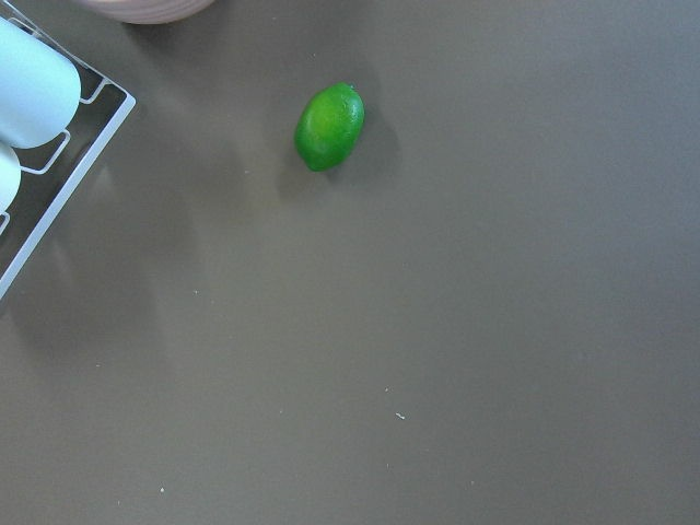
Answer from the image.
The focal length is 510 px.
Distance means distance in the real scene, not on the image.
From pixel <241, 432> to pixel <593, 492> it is 29.5cm.
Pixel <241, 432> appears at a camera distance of 42.6cm.
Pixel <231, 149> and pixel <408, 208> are 16.2cm apart.
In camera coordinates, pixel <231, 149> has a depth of 44.1cm.
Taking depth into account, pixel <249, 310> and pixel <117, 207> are 14.6cm apart.
